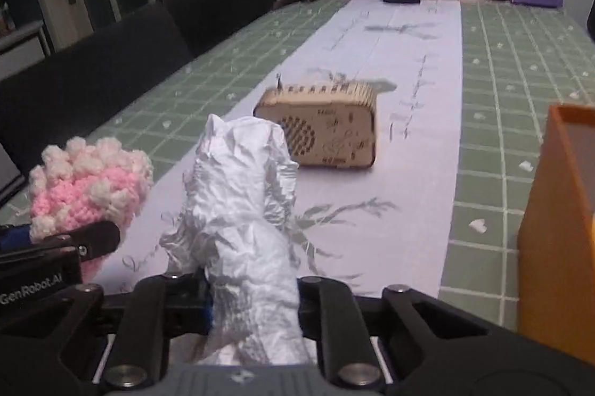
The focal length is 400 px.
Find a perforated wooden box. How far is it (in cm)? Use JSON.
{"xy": [319, 132], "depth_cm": 36.6}
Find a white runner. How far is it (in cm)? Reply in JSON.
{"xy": [421, 105], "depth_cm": 45.5}
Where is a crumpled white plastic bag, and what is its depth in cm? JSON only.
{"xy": [245, 233], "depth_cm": 11.3}
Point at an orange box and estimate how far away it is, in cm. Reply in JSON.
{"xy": [570, 233], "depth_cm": 13.9}
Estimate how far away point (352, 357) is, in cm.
6.2
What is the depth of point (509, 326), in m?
0.203
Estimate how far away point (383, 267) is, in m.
0.274
